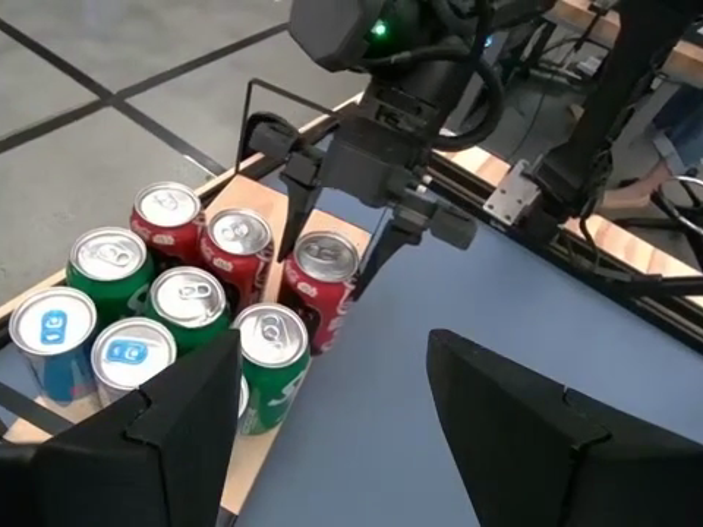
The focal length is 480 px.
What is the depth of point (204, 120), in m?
2.08
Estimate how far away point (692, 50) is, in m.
1.45
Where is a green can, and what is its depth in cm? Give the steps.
Pixel: (188, 306)
Opposite edges: (165, 323), (218, 282)
Size in the image = sqrt((218 - 165)^2 + (323 - 282)^2) = 67 px
Real size ≈ 5.2 cm
Distance from the camera = focal length * real size / size in the image = 480 * 5.2 / 67 = 37.3 cm
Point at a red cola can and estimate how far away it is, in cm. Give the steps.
Pixel: (321, 264)
Opposite edges: (281, 284), (350, 299)
Size in the image = sqrt((350 - 281)^2 + (299 - 284)^2) = 71 px
Real size ≈ 5.8 cm
Distance from the camera = focal length * real size / size in the image = 480 * 5.8 / 71 = 39.2 cm
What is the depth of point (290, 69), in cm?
245.9
